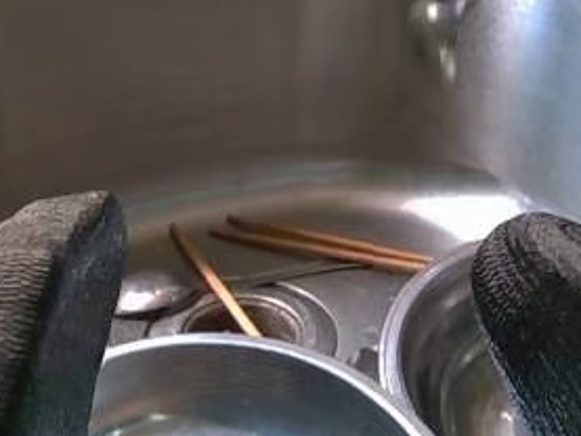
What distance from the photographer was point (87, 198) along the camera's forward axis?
0.094m

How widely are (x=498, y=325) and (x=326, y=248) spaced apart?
456 mm

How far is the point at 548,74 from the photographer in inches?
20.16

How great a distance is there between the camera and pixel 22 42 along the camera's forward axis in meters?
0.487

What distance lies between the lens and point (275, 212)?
58.5 centimetres

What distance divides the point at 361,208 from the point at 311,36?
0.123 meters

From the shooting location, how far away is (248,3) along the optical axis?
54.6 cm

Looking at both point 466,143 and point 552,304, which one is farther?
point 466,143

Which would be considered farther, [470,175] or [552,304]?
[470,175]

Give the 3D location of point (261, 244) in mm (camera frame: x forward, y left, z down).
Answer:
(567, 20, 17)

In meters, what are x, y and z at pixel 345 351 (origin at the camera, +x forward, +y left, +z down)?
(0.484, -0.030, 0.074)

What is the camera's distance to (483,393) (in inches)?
14.41

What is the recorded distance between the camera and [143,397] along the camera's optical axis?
33.9cm

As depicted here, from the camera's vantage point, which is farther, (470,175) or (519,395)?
(470,175)

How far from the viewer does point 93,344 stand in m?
0.087

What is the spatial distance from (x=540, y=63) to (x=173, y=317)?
0.267 m

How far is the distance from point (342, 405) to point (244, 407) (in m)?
0.042

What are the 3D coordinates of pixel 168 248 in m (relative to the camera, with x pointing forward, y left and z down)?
(0.557, 0.080, 0.019)

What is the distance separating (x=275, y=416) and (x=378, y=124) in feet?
0.991

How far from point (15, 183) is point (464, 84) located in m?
0.290

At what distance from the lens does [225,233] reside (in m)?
0.573
